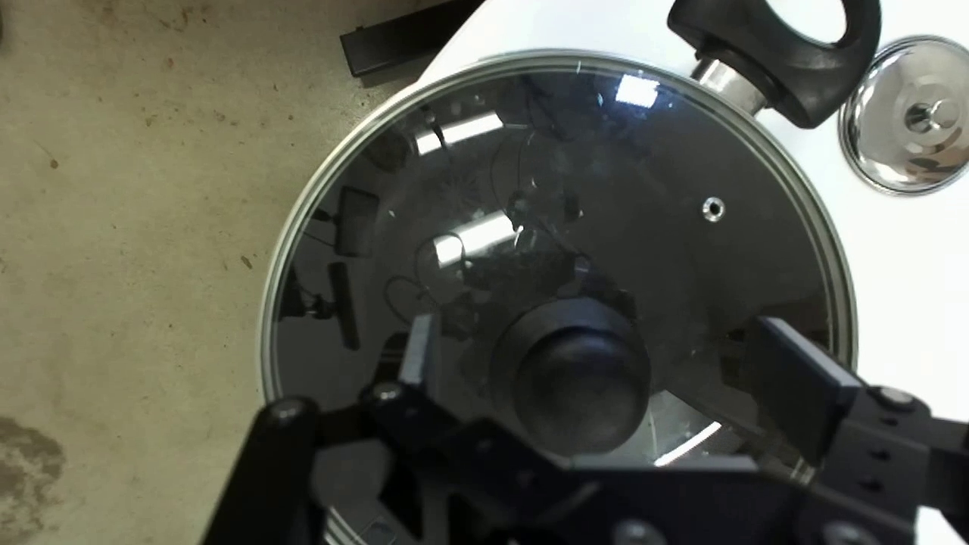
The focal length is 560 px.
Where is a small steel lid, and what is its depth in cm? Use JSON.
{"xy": [906, 108], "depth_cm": 32.2}
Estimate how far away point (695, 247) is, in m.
0.22
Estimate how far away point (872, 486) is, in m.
0.09
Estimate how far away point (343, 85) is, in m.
1.03
